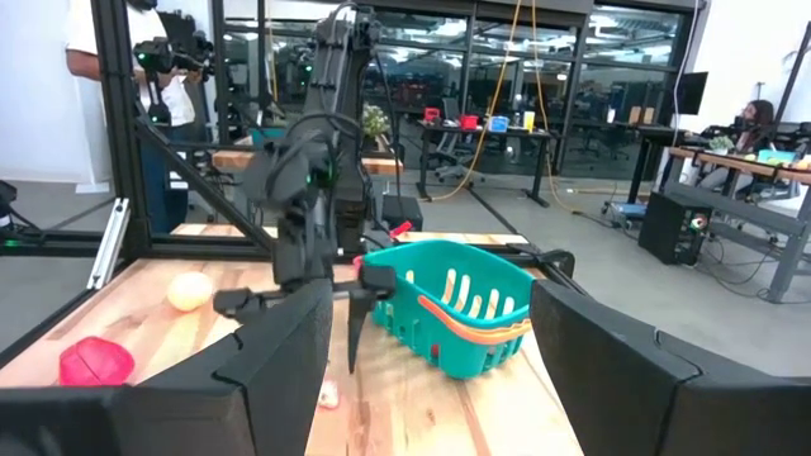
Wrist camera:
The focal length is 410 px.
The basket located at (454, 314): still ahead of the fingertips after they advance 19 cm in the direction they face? Yes.
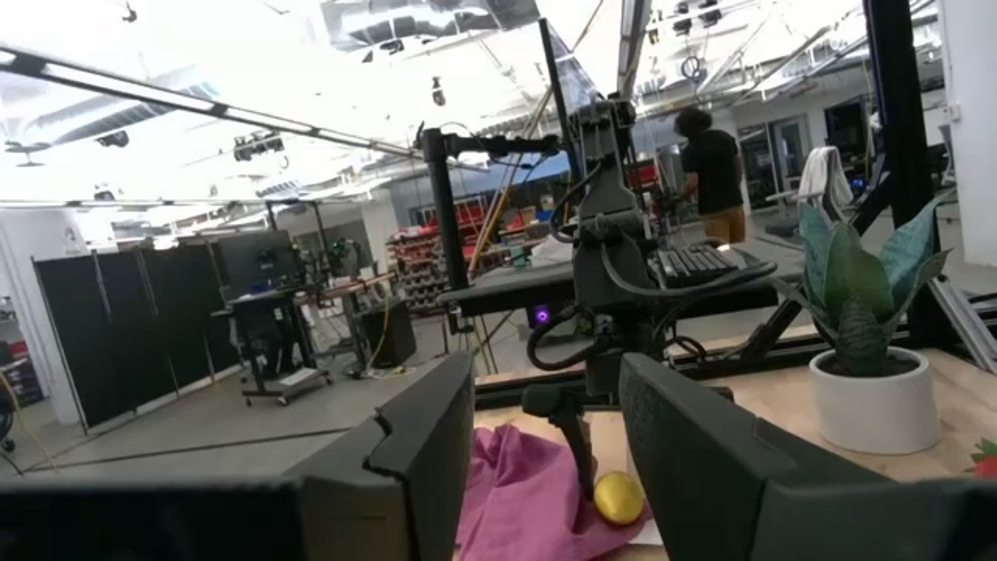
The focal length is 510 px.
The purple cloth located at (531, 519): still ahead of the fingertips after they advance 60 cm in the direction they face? No.
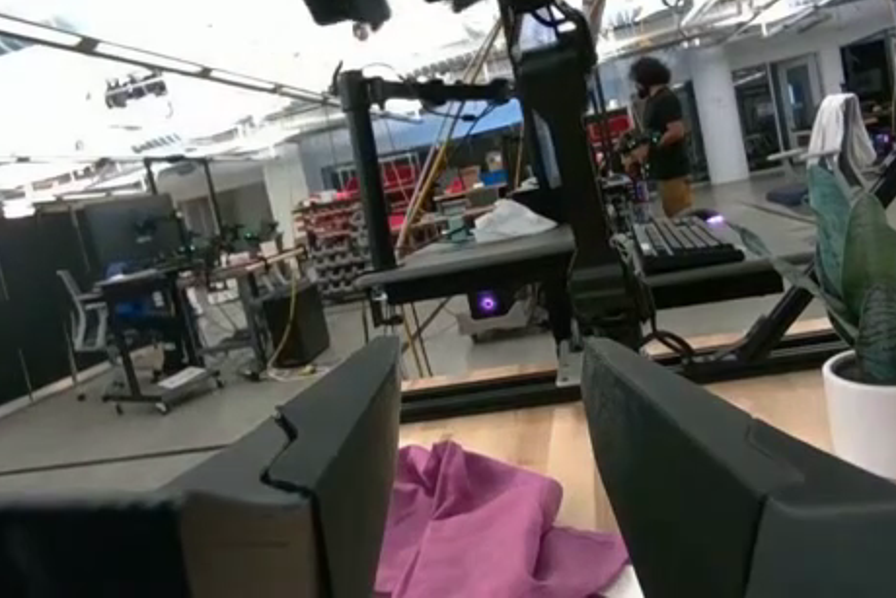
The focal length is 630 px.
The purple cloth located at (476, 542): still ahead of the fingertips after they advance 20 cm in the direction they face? Yes.
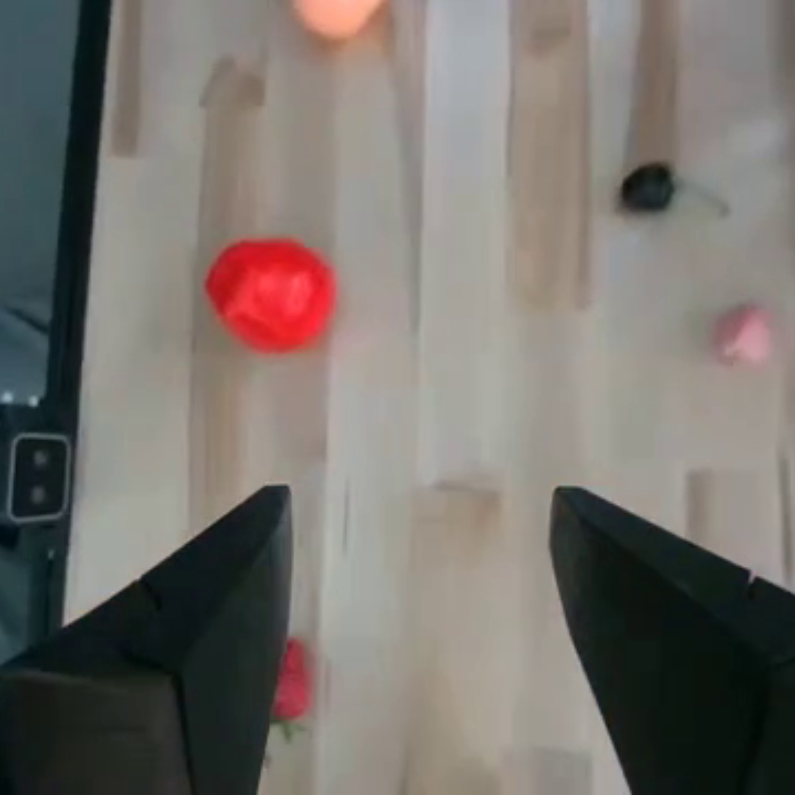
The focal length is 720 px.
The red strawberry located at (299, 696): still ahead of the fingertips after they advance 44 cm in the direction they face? No.
